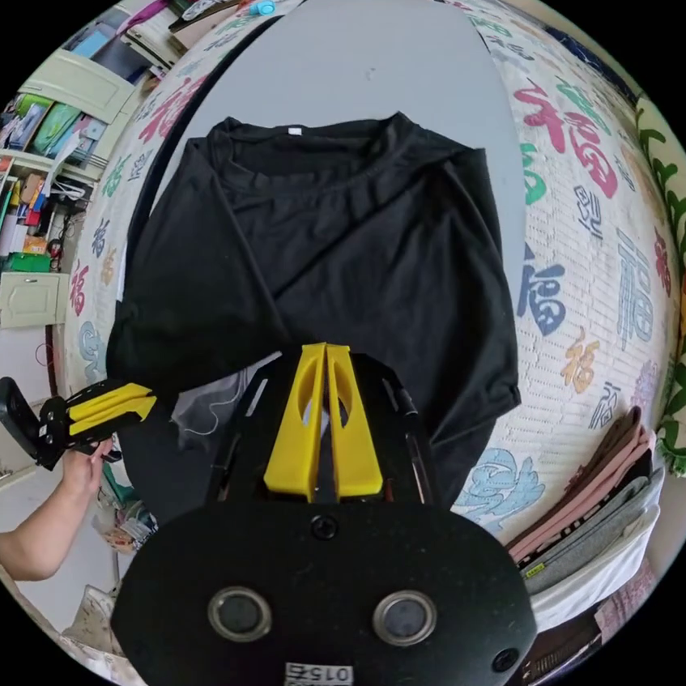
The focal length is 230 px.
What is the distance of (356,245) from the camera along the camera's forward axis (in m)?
0.213

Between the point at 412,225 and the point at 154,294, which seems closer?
the point at 412,225

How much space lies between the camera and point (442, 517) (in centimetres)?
4.4

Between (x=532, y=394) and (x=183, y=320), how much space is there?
0.443m

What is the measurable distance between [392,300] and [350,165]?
156 millimetres

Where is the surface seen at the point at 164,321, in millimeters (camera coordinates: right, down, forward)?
(-246, -33, 256)

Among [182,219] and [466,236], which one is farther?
[182,219]

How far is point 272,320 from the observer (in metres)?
0.233

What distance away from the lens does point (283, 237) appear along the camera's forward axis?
224 mm

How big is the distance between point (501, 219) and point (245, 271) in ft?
0.954

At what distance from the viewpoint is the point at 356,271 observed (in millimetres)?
216

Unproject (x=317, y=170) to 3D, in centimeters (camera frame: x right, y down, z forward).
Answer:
(-2.6, -19.1, 21.2)

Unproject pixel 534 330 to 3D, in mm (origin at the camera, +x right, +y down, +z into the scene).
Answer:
(216, -17, 207)

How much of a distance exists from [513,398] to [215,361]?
1.109 ft

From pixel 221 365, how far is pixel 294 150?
0.272 m

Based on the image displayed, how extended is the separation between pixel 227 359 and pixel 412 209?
10.17 inches

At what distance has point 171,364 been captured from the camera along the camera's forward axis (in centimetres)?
25.9

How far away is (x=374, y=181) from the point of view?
0.671 ft

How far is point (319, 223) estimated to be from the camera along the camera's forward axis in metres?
0.218

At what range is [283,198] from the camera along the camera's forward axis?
0.220 m
